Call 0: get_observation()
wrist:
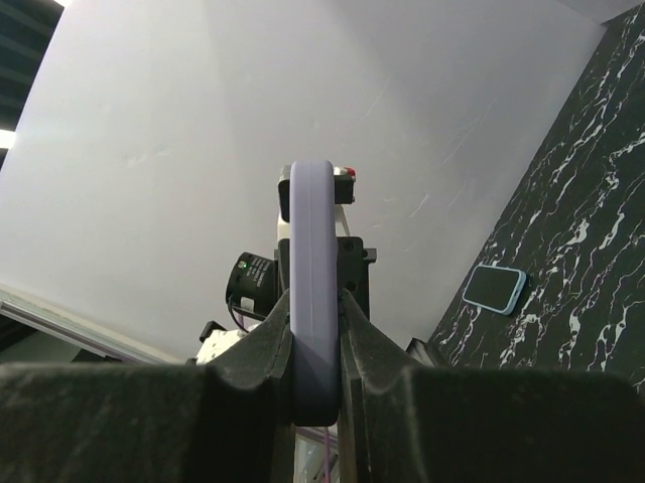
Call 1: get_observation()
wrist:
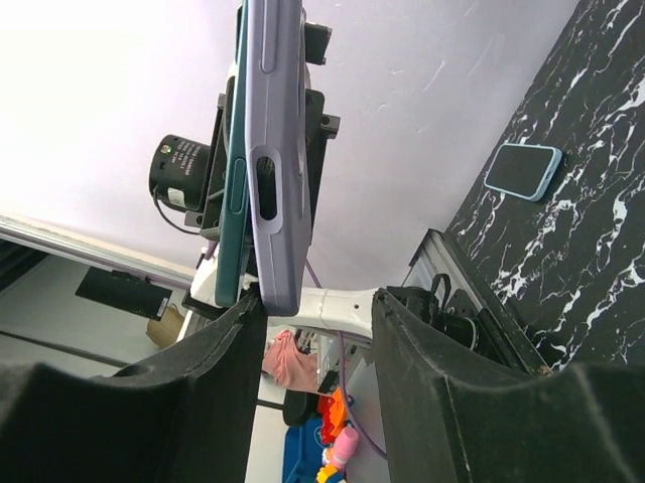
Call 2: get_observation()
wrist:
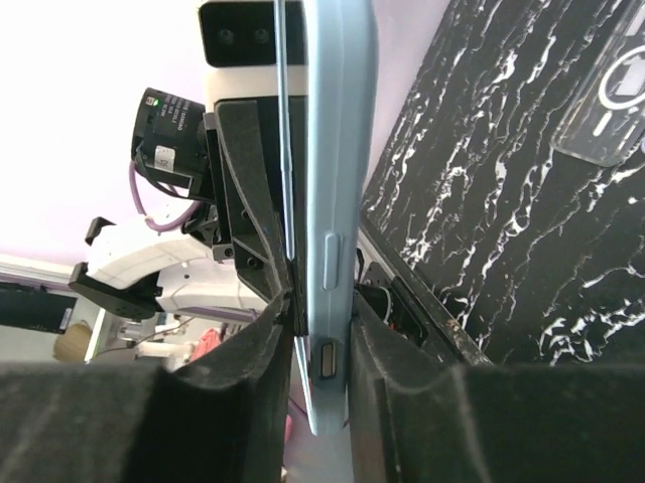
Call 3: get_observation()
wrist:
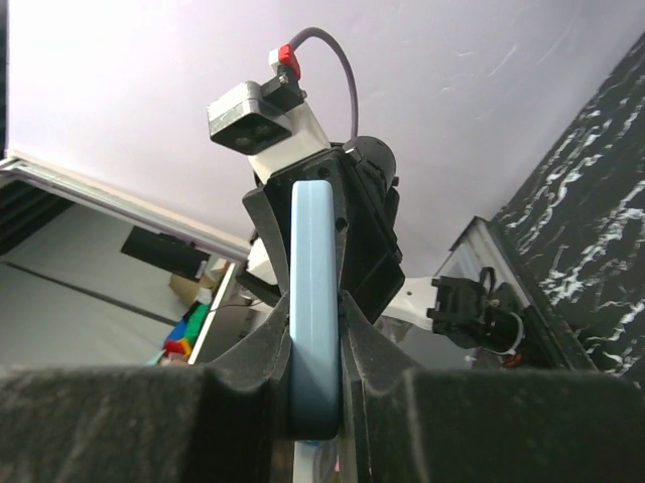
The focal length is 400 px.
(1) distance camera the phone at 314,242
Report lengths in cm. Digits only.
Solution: 11.0
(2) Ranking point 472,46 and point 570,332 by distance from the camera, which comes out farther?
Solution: point 472,46
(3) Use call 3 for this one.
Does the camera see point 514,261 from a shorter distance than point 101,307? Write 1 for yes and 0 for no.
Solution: 1
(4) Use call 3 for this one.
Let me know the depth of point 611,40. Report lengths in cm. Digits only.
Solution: 63.0
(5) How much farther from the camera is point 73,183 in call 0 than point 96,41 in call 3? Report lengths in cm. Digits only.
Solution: 11.8
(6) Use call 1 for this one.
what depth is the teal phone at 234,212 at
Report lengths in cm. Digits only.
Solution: 12.8
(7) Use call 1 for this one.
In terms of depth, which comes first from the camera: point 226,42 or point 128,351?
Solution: point 226,42
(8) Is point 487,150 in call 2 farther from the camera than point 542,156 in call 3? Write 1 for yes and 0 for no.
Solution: 0
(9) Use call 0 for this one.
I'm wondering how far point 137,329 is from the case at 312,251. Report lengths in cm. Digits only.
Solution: 88.2
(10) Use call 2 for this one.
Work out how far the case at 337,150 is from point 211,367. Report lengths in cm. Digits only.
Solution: 5.2
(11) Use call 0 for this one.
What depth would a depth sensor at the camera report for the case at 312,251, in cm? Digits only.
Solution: 10.4
